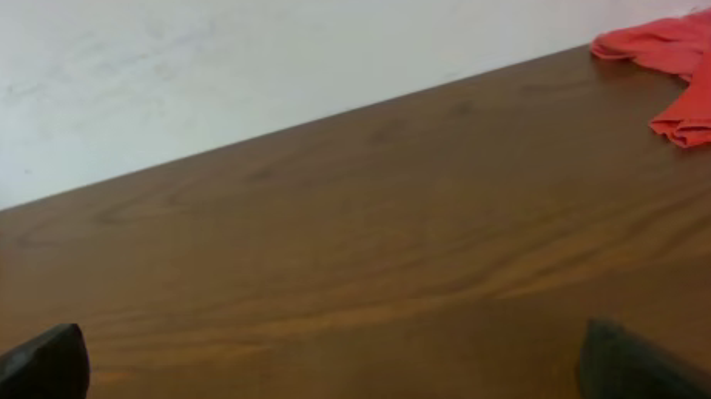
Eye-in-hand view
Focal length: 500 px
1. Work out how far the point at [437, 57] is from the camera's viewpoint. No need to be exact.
22 in.
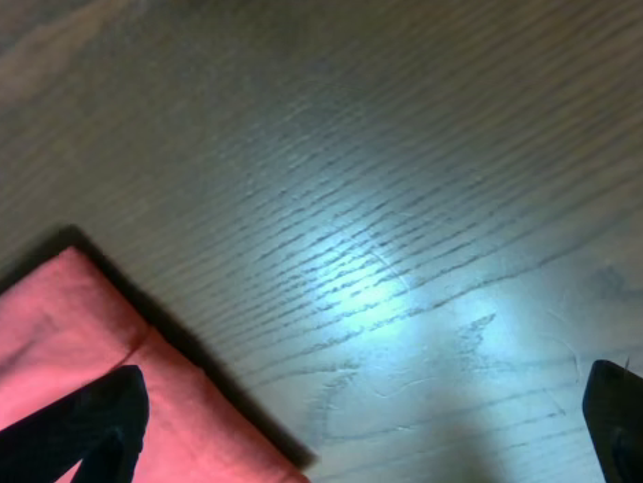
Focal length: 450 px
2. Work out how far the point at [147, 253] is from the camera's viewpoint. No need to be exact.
8 in.
